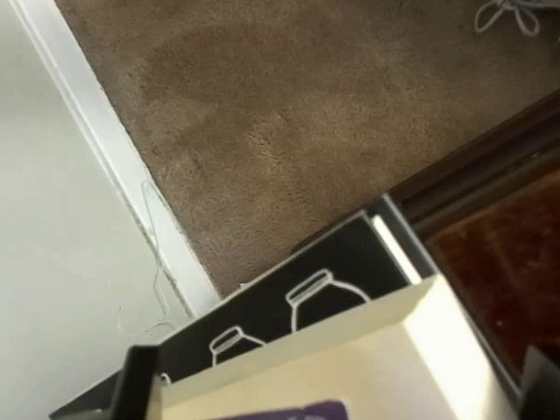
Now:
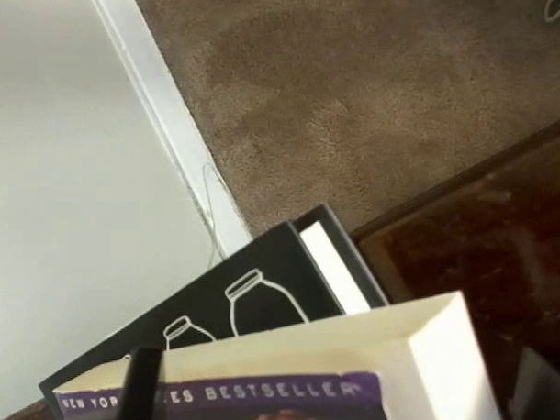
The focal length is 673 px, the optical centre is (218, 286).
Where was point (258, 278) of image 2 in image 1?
[327, 279]
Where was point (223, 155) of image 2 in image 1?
[162, 171]
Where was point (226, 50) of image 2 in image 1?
[161, 66]
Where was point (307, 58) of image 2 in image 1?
[244, 72]
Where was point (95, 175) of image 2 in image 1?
[34, 196]
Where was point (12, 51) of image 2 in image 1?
out of view
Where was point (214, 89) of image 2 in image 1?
[150, 105]
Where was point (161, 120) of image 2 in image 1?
[97, 138]
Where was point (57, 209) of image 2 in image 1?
out of view
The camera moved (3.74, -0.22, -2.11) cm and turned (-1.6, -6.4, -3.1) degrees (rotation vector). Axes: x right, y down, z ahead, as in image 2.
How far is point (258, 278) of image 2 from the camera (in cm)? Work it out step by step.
Match in image 1: (327, 279)
Lens distortion: small
Without the rotation = (327, 279) rotated by (1.6, 6.4, 3.1) degrees = (407, 268)
Disparity in x = 407 - 258 = 149 px
Pixels from centre = 407 - 218 = 189 px
Depth = (focal length × move right - pixels from centre × move ahead) / disparity = (673 × 3.74 - 189 × (-2.11)) / 149 = (2517.02 - (-398.79)) / 149 = 2915.81 / 149 = 19.6 cm
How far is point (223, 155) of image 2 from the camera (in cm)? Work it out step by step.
Match in image 1: (162, 171)
Lens distortion: small
Without the rotation = (162, 171) rotated by (1.6, 6.4, 3.1) degrees = (244, 151)
Disparity in x = 244 - 223 = 21 px
Pixels from centre = 244 - 218 = 26 px
Depth = (focal length × move right - pixels from centre × move ahead) / disparity = (673 × 3.74 - 26 × (-2.11)) / 21 = (2517.02 - (-54.86)) / 21 = 2571.88 / 21 = 122.5 cm
